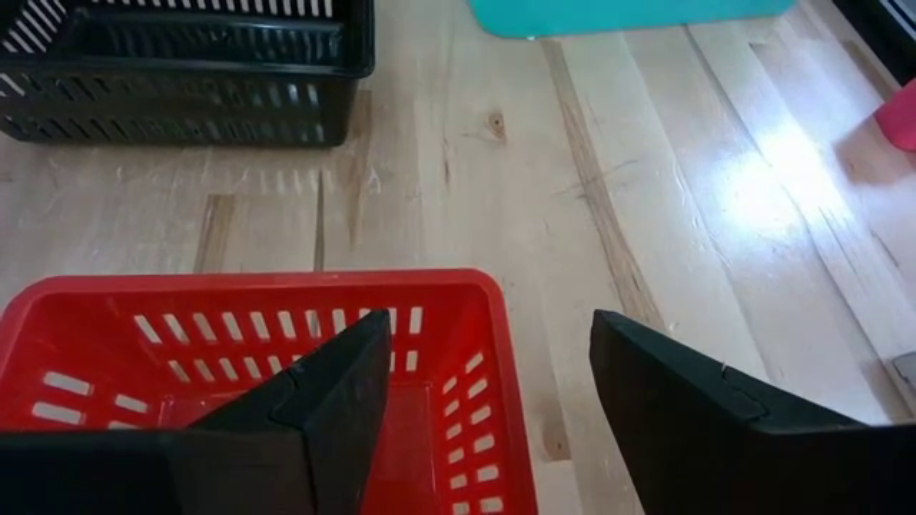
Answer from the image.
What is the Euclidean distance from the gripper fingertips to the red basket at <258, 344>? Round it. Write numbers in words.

Seven centimetres

